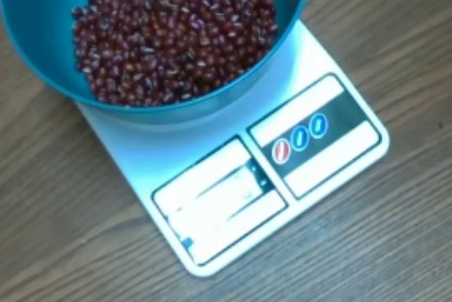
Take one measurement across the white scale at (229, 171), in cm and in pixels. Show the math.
Actual span: about 15.4 cm
Opposite edges: (137, 196), (335, 63)
Span in the image = sqrt((335 - 137)^2 + (196 - 63)^2) = 239 px
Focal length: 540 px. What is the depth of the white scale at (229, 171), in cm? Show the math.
Distance = focal length * actual span / span in the image = 540 * 15.4 / 239 = 34.8 cm
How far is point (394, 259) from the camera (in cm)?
33.8
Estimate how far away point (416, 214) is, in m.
0.344
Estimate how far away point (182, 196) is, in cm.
34.1
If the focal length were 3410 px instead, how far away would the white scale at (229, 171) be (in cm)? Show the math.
Distance = focal length * actual span / span in the image = 3410 * 15.4 / 239 = 219.7 cm
